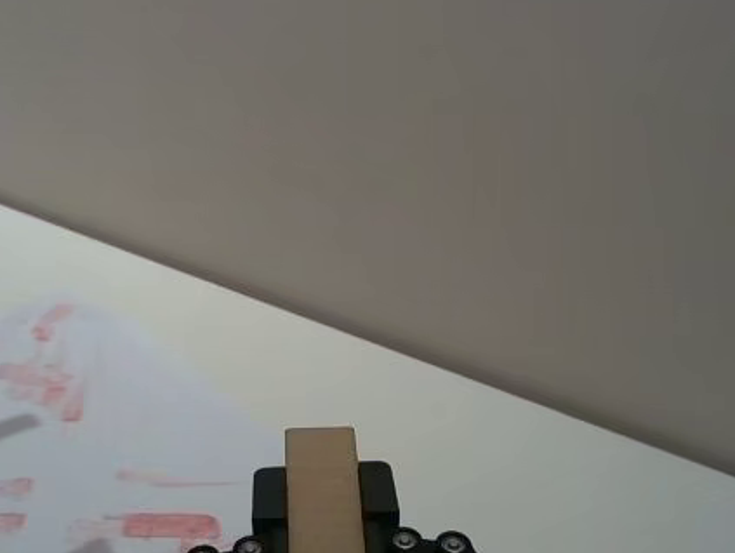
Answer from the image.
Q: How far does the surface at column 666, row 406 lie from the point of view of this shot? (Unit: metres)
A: 0.392
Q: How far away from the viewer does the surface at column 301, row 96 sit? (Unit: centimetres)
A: 37.6
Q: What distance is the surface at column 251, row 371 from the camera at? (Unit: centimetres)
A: 39.0
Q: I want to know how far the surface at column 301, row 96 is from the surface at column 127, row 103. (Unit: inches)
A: 4.9
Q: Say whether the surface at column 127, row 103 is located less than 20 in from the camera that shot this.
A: yes
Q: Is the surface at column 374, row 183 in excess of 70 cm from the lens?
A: no
